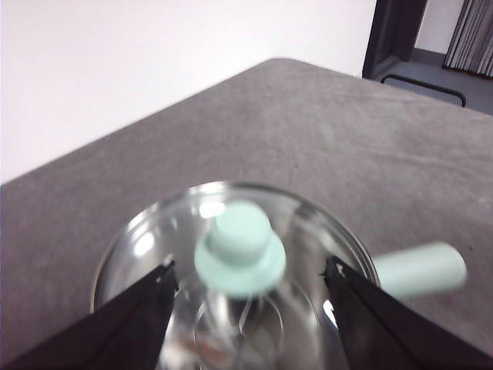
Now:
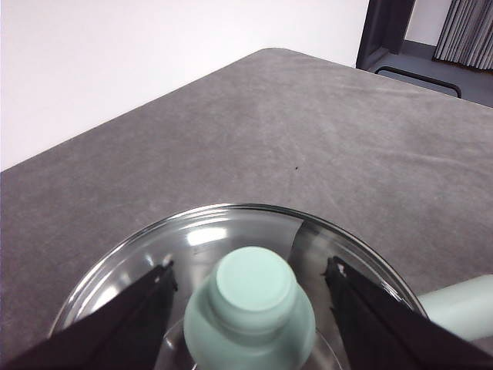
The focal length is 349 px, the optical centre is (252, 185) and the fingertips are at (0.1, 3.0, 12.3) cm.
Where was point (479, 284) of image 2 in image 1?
[430, 250]
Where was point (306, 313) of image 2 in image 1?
[277, 251]
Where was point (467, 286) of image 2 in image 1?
[419, 251]
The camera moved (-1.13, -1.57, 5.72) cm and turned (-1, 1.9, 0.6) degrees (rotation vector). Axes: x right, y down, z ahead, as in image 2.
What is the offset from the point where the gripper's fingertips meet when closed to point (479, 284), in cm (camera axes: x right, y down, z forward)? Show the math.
Match in image 1: (430, 250)
Lens distortion: small
With the camera's turn undone = (430, 250) rotated by (1, -1.9, -0.6) degrees = (416, 241)
Shift in x = 416 - 479 = -63 px
Pixels from centre = 416 - 252 = 164 px
Depth = (focal length * move right - pixels from centre * move ahead) / shift = (349 * (-1.13) - 164 * 5.72) / (-63) = (-394.37 - 938.08) / (-63) = -1332.45 / (-63) = 21.2 cm
Right of the camera = (x - centre x) * depth / focal length = (479 - 252) * 21.2 / 349 = 13.8 cm
Down from the camera = (y - centre y) * depth / focal length = (284 - 185) * 21.2 / 349 = 6.0 cm
From the fingertips = (right, down, depth) - fingertips = (13.8, 6.0, 21.2) - (0.1, 3.0, 12.3) = (13.7, 3.0, 8.9) cm
If I closed now, would that point be between the fingertips? no
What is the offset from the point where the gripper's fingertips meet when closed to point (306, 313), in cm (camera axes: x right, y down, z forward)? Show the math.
Match in image 1: (277, 251)
Lens distortion: small
With the camera's turn undone = (277, 251) rotated by (1, -1.9, -0.6) degrees = (266, 244)
Shift in y = 244 - 313 = -69 px
Pixels from centre = 244 - 185 = 59 px
Depth = (focal length * move down - pixels from centre * move ahead) / shift = (349 * (-1.57) - 59 * 5.72) / (-69) = (-547.93 - 337.48) / (-69) = -885.41 / (-69) = 12.8 cm
Right of the camera = (x - centre x) * depth / focal length = (306 - 252) * 12.8 / 349 = 2.0 cm
Down from the camera = (y - centre y) * depth / focal length = (313 - 185) * 12.8 / 349 = 4.7 cm
From the fingertips = (right, down, depth) - fingertips = (2.0, 4.7, 12.8) - (0.1, 3.0, 12.3) = (1.9, 1.7, 0.5) cm
If I closed now, would that point be between the fingertips? maybe
